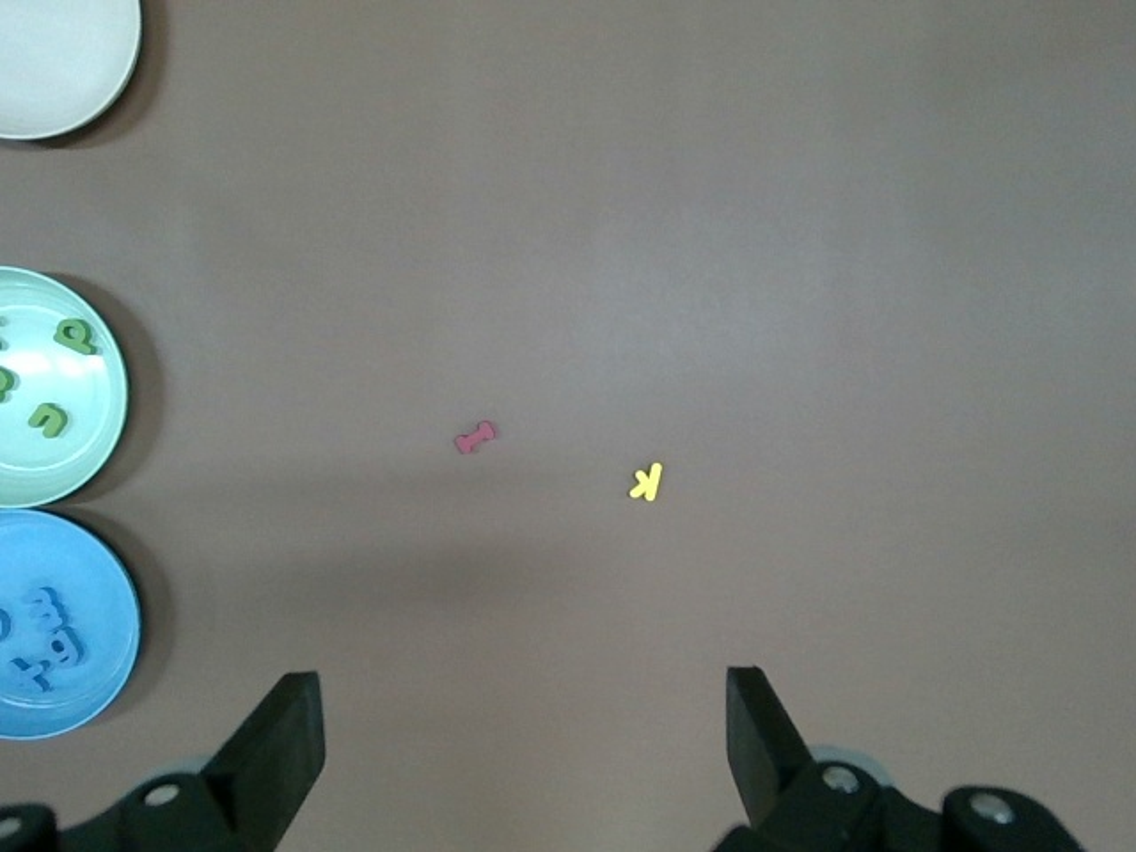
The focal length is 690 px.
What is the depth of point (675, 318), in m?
0.586
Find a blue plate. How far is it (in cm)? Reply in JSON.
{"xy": [68, 602], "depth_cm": 59.1}
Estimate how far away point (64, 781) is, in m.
0.607
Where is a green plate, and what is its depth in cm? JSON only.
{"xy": [64, 391], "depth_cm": 57.9}
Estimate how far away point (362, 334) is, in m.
0.584
